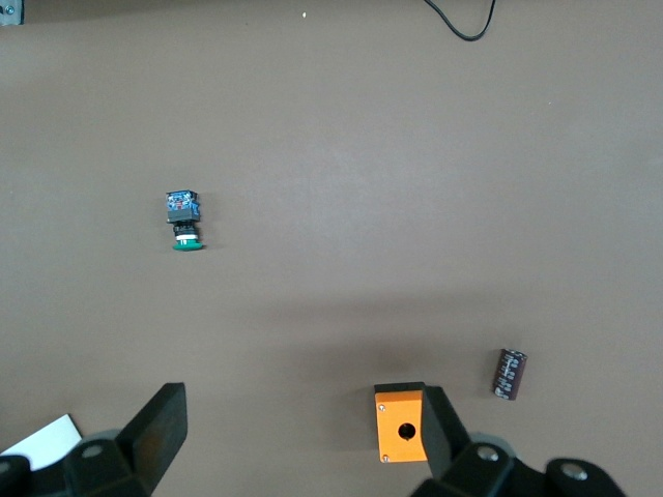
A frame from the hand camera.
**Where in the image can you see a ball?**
Not in this picture.

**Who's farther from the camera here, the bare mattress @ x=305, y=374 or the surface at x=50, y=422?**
Not visible.

**At which pixel can you see the orange box, and how far away, in inches?**
x=401, y=420, 20.0 in

**Give me the range from the camera to the surface at x=479, y=16.**
~21.1 in.

